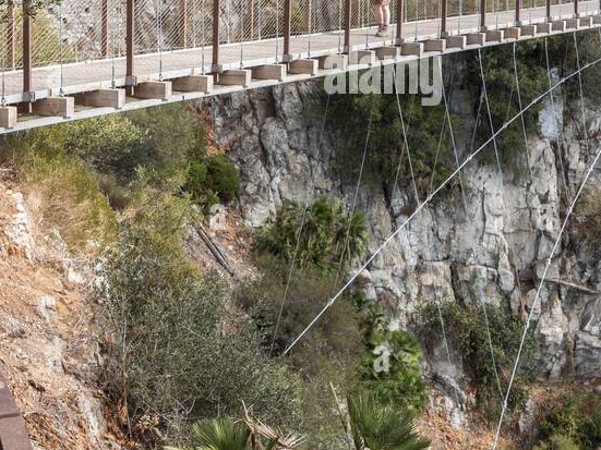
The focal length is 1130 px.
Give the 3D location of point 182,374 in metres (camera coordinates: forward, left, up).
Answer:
(8.23, 0.83, -1.05)

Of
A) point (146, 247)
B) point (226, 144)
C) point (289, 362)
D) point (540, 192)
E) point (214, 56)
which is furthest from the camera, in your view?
point (540, 192)

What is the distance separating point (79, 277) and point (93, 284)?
0.19 metres

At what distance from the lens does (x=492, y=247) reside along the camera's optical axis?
18.4 meters

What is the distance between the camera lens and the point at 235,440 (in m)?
6.25

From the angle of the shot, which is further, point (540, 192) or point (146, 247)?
point (540, 192)

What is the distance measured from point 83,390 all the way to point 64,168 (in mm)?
3408

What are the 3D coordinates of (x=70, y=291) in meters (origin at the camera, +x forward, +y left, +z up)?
(8.40, 1.66, -0.47)

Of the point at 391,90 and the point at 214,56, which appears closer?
the point at 214,56

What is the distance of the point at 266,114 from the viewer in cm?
1624

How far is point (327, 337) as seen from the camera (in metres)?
14.1

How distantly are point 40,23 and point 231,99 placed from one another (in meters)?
8.01

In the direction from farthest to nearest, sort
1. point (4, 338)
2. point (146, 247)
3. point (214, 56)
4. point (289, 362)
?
1. point (289, 362)
2. point (146, 247)
3. point (214, 56)
4. point (4, 338)

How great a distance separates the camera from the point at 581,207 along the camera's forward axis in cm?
1906

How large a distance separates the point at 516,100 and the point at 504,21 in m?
6.11

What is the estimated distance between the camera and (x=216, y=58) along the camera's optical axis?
840 cm

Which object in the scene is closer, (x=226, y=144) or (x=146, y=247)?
(x=146, y=247)

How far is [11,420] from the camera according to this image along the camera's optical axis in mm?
2935

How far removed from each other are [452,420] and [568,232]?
469cm

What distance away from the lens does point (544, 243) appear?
18.8m

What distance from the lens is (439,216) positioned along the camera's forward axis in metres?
17.9

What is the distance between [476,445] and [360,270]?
9.42 feet

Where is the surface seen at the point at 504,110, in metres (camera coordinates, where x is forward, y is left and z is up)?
(18.74, -3.42, 1.92)
